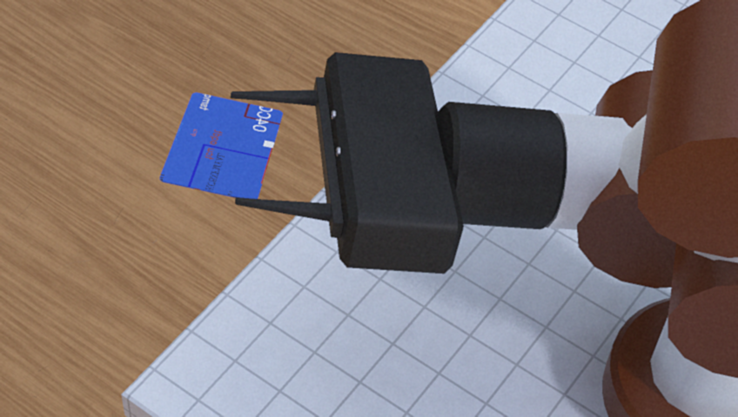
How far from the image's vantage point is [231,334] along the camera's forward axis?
92.2cm

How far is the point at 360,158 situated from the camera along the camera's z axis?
2.589 ft

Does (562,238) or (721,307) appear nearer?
(721,307)

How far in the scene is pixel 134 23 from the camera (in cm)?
219.2

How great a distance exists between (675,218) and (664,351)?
17.4cm

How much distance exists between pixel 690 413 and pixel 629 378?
42mm

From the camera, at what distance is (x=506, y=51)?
1.086m

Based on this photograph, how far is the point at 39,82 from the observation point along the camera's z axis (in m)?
2.111

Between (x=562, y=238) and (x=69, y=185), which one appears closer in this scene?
(x=562, y=238)

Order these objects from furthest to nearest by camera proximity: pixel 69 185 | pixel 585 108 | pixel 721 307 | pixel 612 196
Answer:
pixel 69 185 > pixel 585 108 > pixel 612 196 > pixel 721 307

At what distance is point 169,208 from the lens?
1983mm

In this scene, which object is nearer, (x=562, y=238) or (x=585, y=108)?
(x=562, y=238)

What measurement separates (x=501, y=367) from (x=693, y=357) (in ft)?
0.524

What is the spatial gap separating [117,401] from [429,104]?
41.82 inches

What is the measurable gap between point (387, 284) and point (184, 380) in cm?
14.9

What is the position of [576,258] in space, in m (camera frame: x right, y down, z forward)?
(0.140, 0.034, 0.973)

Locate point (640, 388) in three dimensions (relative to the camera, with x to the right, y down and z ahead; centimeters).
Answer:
(16.4, 10.9, 87.3)

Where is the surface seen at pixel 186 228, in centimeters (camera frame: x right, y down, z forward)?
(-24.8, 2.7, 196.5)

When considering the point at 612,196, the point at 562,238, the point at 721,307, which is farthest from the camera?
the point at 562,238

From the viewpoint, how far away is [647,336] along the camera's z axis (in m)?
0.896

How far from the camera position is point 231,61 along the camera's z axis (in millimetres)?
2156

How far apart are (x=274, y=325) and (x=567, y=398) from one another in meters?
0.192

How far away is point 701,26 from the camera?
0.703m
